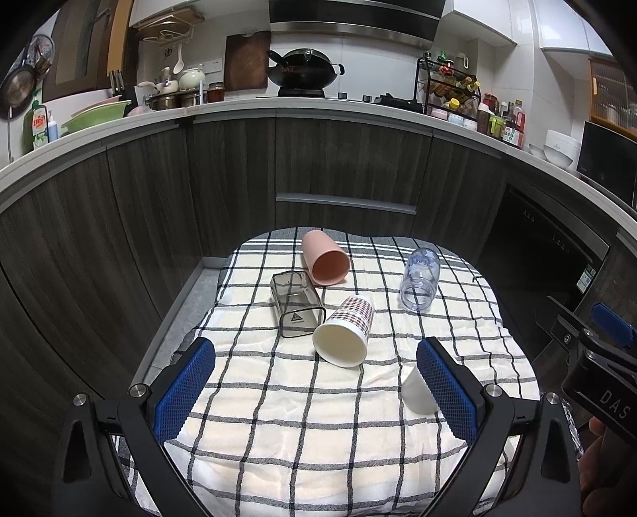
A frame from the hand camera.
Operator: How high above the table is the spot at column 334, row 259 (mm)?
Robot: It's 36 mm up.
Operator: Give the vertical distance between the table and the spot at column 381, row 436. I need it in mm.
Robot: It's 0 mm up.
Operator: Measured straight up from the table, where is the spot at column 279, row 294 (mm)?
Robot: Its height is 52 mm.
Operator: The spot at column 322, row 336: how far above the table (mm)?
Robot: Its height is 39 mm.
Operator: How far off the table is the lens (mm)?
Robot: It's 293 mm up.
